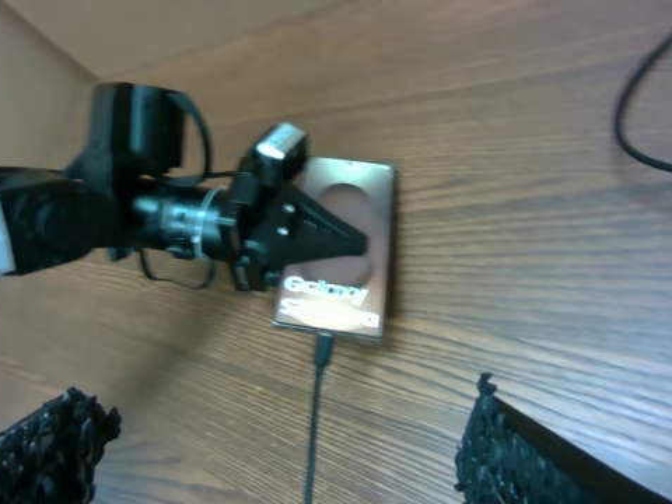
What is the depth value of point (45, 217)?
Depth: 0.270 m.
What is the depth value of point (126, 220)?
Depth: 0.328 m.
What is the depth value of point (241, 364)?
Depth: 0.408 m.
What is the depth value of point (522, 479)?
Depth: 0.078 m.
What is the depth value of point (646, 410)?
Depth: 0.263 m.
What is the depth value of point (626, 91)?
Depth: 0.342 m.
